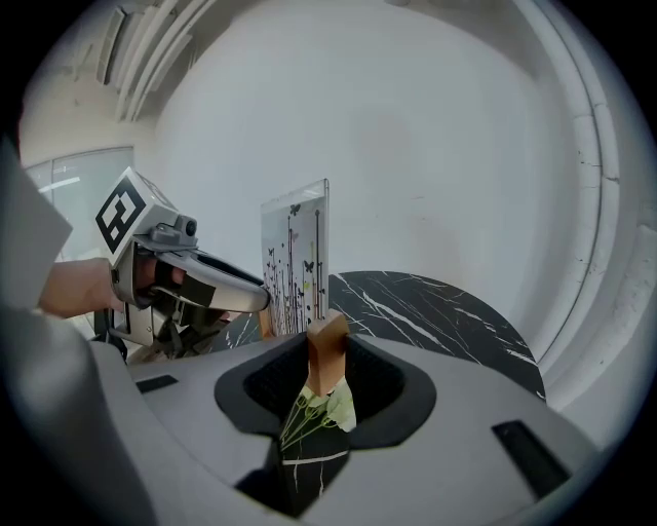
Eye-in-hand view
> quick q: pixel (409,321) farther from cam than pixel (236,301)?
Yes.
> Let me know the depth of the panel at pixel (297,266). (in millimetres)
I'd estimate 115 millimetres.
> What's the spatial distance between pixel (224,198) and pixel (247,255)? (in millimetres)
377 millimetres
> depth from camera for pixel (224,198)
(in millimetres)
Roughly 798 millimetres from the viewpoint.
> Is pixel (235,309) nearer than 300 millimetres to the camera or not?
Yes.
> Which is nearer to us in this shot, pixel (247,255) or pixel (447,170)?
Pixel (447,170) sits closer.
> Looking at this photo, what's the depth of pixel (383,277)? (in millimetres)
Depth: 572 millimetres.
